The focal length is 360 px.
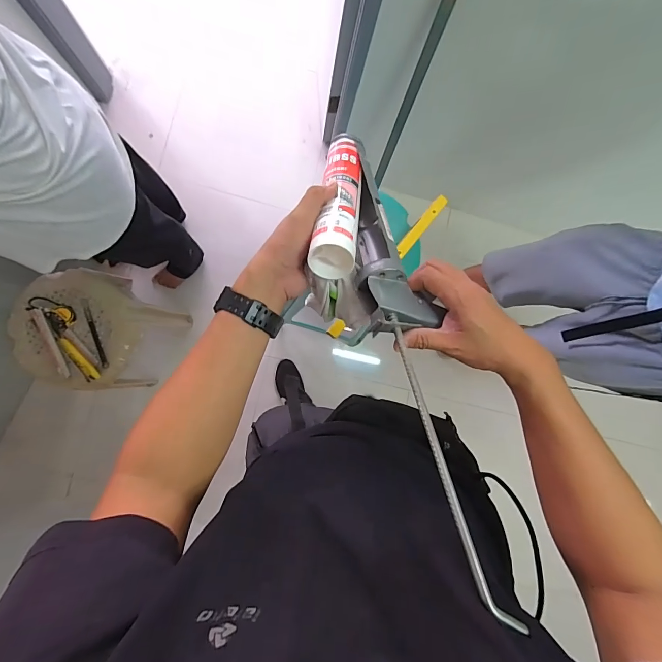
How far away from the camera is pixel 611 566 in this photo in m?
0.312

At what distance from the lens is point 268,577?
0.794 ft

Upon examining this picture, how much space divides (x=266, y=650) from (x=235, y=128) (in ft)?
6.113

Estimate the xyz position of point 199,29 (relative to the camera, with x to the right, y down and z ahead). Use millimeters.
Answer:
(-544, -1247, 1501)

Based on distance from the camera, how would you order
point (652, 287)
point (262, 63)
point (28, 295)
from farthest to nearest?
point (262, 63)
point (28, 295)
point (652, 287)

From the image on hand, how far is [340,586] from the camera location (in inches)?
9.62

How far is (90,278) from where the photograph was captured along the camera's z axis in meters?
0.978

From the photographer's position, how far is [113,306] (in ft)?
3.211

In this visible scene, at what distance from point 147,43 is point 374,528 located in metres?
1.872

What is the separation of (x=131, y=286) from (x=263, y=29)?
4.083 feet

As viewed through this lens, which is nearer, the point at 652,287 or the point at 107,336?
the point at 652,287

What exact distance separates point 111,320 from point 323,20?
5.109ft

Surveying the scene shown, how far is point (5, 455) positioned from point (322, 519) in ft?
5.049

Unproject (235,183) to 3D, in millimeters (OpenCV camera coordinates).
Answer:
(-464, -721, 1769)

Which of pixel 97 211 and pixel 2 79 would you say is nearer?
pixel 2 79

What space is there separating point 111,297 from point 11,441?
2.651 ft

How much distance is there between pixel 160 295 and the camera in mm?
1361

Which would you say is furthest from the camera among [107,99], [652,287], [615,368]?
[107,99]

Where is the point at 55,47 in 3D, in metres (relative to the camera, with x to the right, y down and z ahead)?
(-0.835, -0.856, 1.099)

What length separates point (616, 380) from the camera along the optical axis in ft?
2.432

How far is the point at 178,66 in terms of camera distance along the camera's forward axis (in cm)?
151.9

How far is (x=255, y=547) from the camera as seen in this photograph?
268 mm

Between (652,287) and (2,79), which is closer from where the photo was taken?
(2,79)
